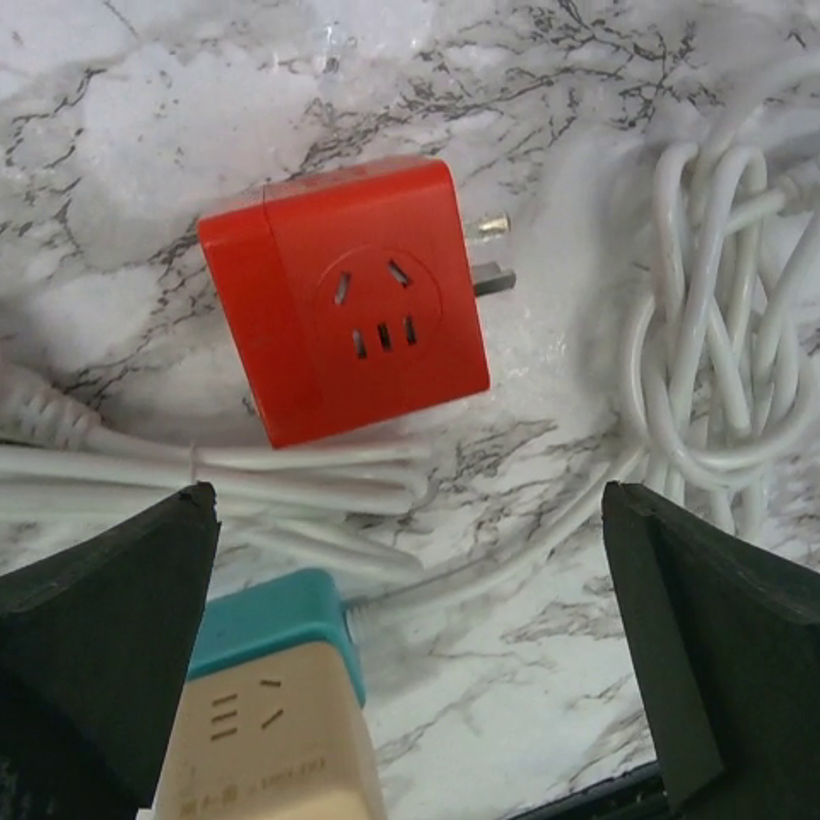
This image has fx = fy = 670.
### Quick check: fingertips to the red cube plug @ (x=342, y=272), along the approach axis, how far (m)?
Around 0.044 m forward.

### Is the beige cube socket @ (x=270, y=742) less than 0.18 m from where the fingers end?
Yes.

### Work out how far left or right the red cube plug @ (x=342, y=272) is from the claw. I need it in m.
Around 0.017 m to the left.

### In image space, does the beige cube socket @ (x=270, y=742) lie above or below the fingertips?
In the shot, the beige cube socket @ (x=270, y=742) is below the fingertips.

